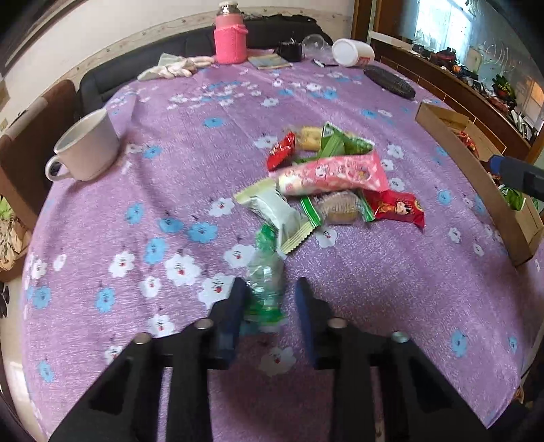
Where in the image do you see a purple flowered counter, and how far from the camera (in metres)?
[190, 143], 0.213 metres

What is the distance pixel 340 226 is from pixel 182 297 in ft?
0.414

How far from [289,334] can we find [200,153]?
0.614ft

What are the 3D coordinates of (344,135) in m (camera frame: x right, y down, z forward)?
(0.066, -0.083, 0.165)

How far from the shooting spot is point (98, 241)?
0.474 ft

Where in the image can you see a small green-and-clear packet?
(265, 289)

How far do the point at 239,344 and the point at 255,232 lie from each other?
0.260 ft

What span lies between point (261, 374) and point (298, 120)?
258 mm

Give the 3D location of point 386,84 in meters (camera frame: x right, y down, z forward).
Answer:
(0.257, -0.321, 0.329)

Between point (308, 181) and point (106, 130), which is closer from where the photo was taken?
point (308, 181)

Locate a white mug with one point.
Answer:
(85,146)

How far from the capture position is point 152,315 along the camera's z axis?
0.116 metres

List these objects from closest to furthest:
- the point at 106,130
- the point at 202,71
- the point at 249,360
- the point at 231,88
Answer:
the point at 249,360, the point at 106,130, the point at 231,88, the point at 202,71

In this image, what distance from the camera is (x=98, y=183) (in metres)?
0.184

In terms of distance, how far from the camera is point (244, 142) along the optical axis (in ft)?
0.689

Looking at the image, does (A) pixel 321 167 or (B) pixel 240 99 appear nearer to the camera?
(A) pixel 321 167

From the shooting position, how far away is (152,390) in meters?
0.044

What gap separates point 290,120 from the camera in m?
0.233

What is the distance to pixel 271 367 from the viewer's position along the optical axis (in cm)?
10.3

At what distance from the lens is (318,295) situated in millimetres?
127
